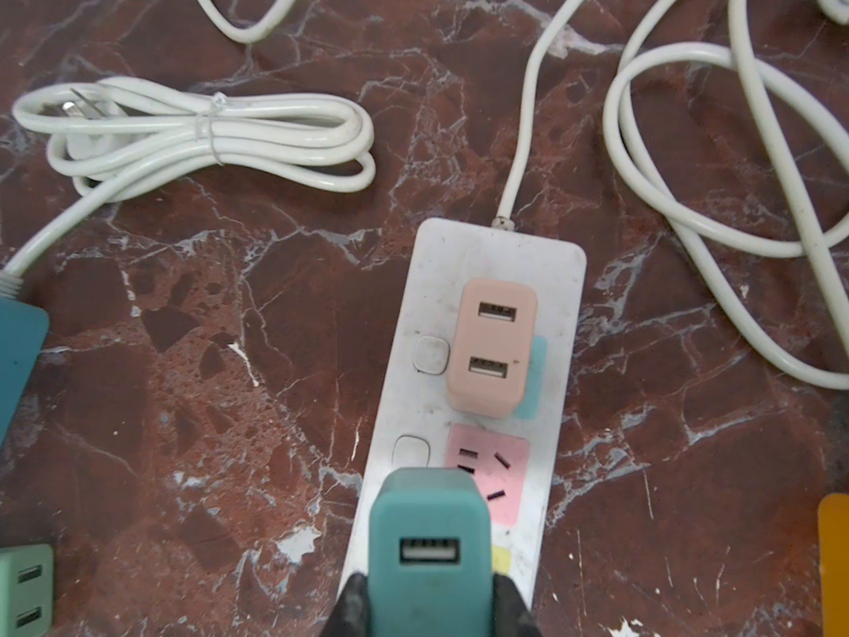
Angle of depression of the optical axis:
75 deg
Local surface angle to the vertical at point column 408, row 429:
90 deg
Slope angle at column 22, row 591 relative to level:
89 deg
